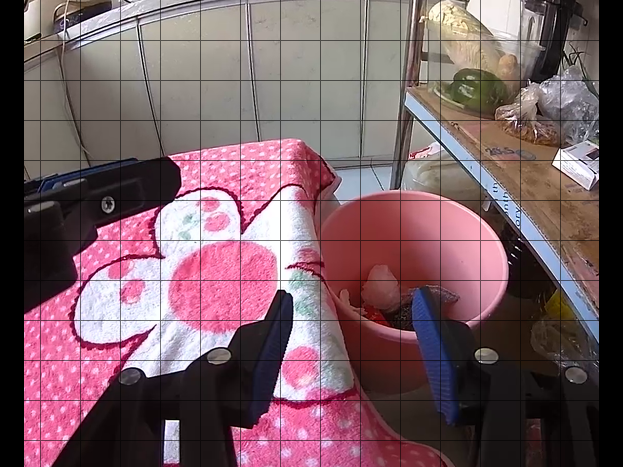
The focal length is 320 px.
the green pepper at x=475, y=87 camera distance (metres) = 0.45
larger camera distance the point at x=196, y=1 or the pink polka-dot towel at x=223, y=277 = point at x=196, y=1
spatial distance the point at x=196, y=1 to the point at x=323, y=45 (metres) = 0.46
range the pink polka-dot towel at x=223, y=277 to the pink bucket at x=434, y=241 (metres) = 0.30
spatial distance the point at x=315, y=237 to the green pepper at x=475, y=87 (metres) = 0.40
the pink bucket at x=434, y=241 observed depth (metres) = 0.44
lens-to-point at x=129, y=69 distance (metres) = 0.88
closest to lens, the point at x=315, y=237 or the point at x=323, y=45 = point at x=315, y=237
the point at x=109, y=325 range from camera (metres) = 0.25
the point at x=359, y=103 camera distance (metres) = 1.09
